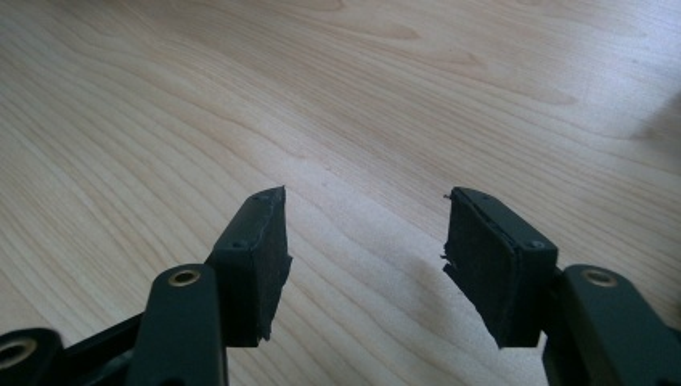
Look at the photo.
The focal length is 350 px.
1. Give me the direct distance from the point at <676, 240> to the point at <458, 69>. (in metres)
Roughly 0.113 m in a straight line.
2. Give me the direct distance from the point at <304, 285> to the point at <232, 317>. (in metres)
Roughly 0.065 m in a straight line.
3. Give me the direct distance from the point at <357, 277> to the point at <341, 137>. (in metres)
Roughly 0.066 m in a straight line.
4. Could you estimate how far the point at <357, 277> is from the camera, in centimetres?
The camera is 13.5 cm from the point at <357, 277>.
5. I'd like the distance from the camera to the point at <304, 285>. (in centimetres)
About 13.5 cm from the camera.
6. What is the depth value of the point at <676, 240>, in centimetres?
Maybe 12.8 cm.
